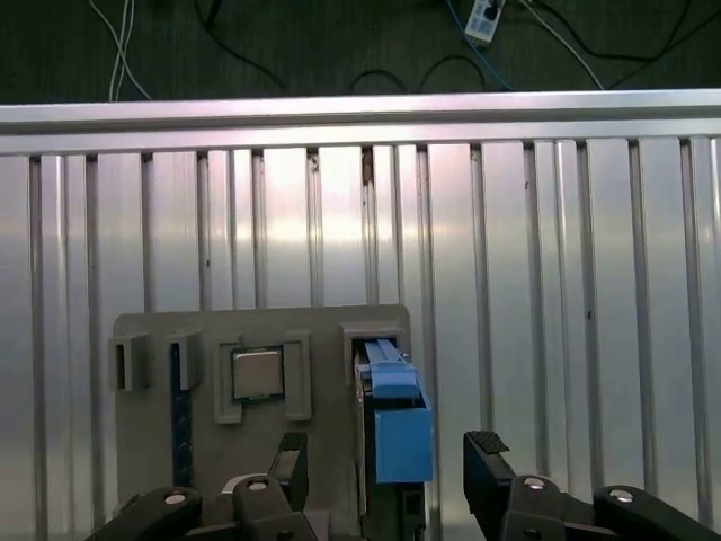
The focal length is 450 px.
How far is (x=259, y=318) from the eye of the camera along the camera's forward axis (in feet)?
1.02

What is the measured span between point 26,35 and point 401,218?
1.38 meters

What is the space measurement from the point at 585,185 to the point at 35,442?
1.450 ft

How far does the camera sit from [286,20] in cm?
117.5

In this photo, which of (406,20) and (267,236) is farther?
(406,20)

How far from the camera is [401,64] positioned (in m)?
1.18

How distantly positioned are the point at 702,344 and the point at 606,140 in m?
0.17

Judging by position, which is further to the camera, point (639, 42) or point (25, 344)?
point (639, 42)

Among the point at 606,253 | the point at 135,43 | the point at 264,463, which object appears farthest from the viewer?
the point at 135,43

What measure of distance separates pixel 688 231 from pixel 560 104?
0.14 m

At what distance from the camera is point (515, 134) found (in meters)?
0.33

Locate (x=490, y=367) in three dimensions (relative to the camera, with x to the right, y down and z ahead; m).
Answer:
(0.097, 0.067, 0.326)

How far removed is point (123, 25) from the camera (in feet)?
3.85

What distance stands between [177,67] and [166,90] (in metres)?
0.07

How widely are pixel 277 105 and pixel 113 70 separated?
43.75 inches

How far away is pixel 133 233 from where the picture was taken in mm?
322

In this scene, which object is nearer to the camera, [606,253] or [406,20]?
[606,253]

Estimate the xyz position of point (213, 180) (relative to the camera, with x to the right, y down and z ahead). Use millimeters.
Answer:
(-105, -69, 324)

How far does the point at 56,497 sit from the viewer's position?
1.028ft

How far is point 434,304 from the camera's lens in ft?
1.07

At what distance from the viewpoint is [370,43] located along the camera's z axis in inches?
46.44

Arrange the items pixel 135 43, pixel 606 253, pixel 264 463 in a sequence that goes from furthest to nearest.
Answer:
pixel 135 43 → pixel 606 253 → pixel 264 463

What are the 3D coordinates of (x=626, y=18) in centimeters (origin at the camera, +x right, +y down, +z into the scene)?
(73.6, -70.3, 120.8)
